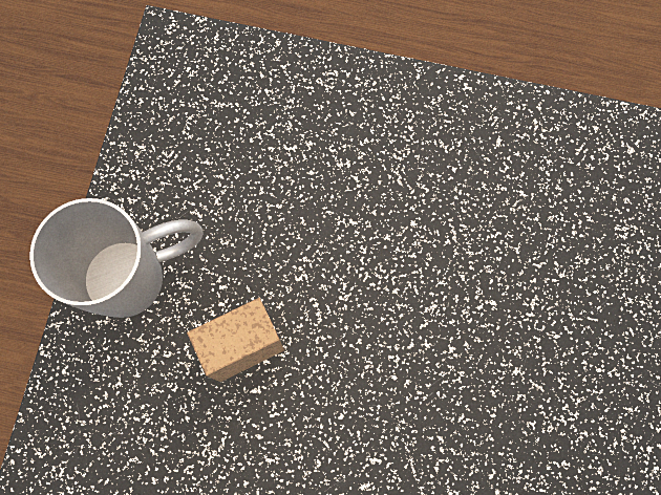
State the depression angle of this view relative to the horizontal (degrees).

76 deg.

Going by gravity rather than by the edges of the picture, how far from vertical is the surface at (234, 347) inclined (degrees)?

90 deg.

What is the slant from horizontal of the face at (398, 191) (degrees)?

0 deg.

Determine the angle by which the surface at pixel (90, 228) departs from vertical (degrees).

4 deg.

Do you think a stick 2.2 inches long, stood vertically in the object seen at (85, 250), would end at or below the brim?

Yep.

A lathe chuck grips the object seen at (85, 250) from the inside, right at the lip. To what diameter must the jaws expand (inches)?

3.0 inches.

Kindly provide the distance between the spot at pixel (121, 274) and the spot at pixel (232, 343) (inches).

5.9 inches.

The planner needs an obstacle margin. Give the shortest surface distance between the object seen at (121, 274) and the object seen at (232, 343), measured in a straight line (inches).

2.0 inches.

